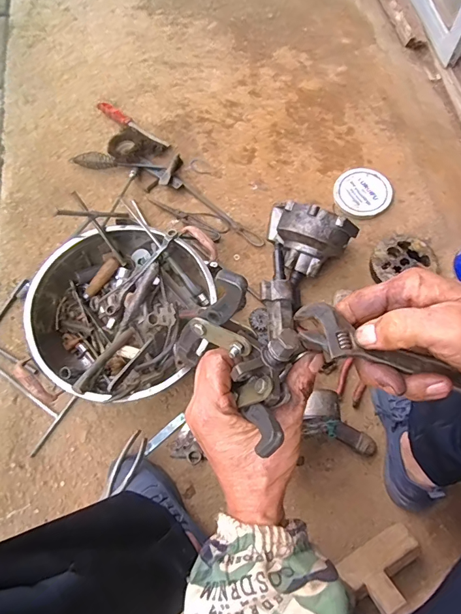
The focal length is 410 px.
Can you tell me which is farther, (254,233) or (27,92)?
(27,92)

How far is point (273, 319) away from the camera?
750 millimetres

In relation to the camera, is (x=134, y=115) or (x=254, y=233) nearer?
(x=254, y=233)

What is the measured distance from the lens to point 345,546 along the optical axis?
67.3 cm

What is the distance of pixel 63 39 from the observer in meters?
1.176

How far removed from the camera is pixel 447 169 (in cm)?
100.9

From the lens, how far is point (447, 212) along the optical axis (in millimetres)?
931

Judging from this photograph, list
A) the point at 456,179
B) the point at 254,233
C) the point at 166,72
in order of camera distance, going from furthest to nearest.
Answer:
the point at 166,72
the point at 456,179
the point at 254,233

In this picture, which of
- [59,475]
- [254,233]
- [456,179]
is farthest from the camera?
[456,179]

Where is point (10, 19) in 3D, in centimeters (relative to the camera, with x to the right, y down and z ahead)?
(-66.5, -86.8, 123.7)

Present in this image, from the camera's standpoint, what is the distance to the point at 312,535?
2.215 feet

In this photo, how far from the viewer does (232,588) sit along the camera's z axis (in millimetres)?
272

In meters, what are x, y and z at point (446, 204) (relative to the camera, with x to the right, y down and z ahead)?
(0.497, -0.236, 0.942)

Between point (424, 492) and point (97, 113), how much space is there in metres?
1.086

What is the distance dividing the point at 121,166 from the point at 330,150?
507mm

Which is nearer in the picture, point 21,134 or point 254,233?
point 254,233

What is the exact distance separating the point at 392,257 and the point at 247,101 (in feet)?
1.868

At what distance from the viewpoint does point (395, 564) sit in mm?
624

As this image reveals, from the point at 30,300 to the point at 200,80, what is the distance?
0.770 metres

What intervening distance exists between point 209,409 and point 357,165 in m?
0.855

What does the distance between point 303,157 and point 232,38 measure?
0.485 metres

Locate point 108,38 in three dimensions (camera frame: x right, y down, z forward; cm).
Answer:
(-34.8, -77.1, 117.3)

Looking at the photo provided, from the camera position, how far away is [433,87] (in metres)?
1.186
